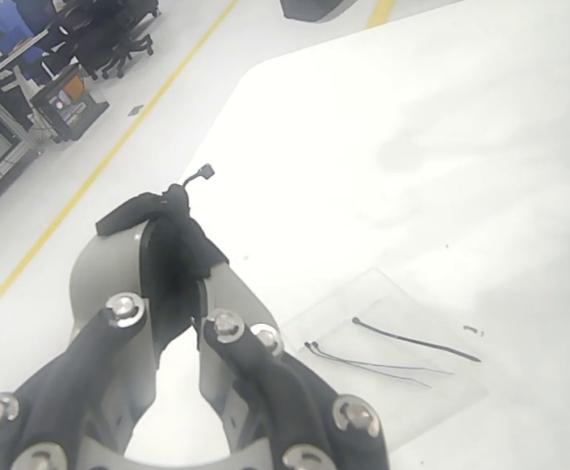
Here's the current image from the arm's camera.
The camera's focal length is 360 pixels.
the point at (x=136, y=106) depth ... 266 centimetres.
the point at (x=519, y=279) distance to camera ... 33 centimetres.
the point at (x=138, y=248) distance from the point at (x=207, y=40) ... 340 centimetres.
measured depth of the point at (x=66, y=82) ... 257 centimetres.
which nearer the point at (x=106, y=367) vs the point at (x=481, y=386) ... The point at (x=106, y=367).
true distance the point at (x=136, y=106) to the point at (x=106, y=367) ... 302 centimetres.
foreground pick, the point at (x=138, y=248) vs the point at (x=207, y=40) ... The point at (x=138, y=248).
